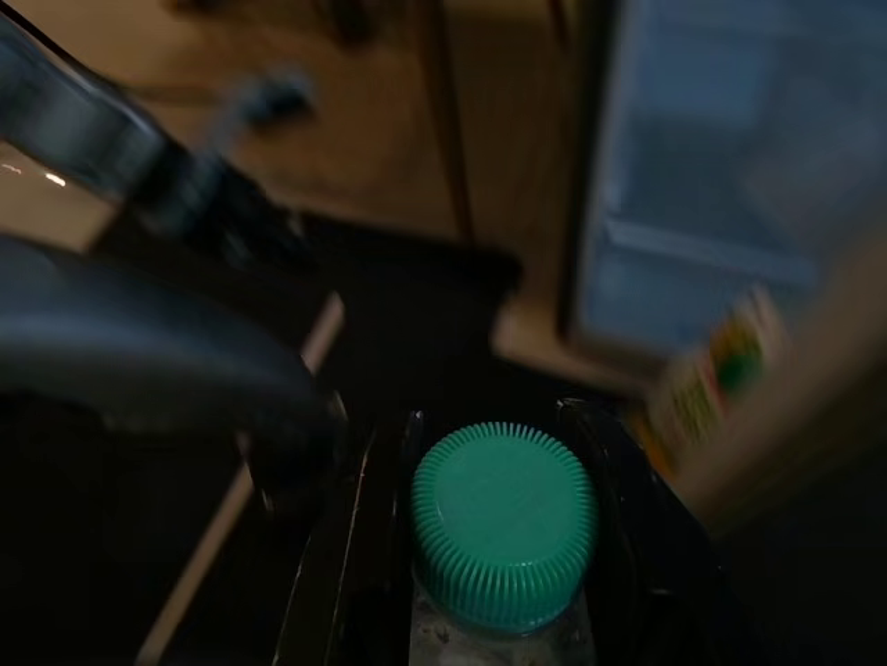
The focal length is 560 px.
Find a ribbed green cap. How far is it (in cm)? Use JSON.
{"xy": [503, 496], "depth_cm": 7.8}
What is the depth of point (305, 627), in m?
0.061
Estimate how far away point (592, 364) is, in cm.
86.1
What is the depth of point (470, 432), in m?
0.086
